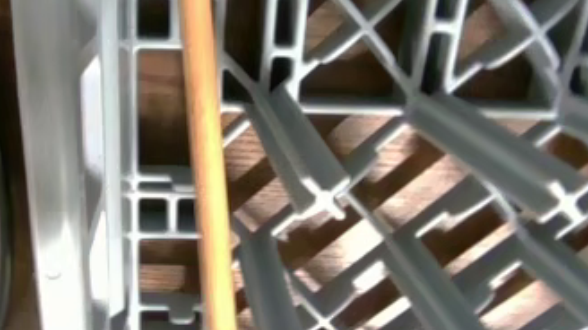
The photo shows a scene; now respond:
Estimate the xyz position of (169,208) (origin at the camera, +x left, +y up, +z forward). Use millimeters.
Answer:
(44, -15, 201)

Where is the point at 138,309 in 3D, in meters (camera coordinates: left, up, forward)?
(0.060, -0.056, 0.219)

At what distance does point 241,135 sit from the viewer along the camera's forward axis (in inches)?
8.30

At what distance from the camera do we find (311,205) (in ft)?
0.407

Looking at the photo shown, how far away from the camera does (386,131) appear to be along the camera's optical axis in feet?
0.681

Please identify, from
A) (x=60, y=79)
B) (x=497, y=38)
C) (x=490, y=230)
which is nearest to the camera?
(x=60, y=79)

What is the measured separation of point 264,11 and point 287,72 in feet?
0.068

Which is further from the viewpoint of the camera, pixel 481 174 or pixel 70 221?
pixel 481 174

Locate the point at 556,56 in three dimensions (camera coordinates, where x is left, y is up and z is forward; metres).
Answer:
(-0.082, 0.034, 0.205)

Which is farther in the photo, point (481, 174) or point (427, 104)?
point (427, 104)

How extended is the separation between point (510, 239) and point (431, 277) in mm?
58

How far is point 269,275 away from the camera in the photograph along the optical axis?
0.625ft

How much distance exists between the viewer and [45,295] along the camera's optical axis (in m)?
0.112

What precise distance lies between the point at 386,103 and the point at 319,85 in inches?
0.90

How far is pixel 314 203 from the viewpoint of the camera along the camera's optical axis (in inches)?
4.85

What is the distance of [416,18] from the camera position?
0.644ft

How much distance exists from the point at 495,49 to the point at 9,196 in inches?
6.69

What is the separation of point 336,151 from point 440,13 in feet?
0.182

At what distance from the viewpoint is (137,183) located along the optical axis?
0.197 meters

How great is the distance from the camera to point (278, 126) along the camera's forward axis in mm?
157

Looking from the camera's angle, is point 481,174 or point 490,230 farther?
point 490,230

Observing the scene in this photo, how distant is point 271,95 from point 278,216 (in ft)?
0.166

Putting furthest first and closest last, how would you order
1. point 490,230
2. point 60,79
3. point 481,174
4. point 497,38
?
point 490,230 → point 497,38 → point 481,174 → point 60,79
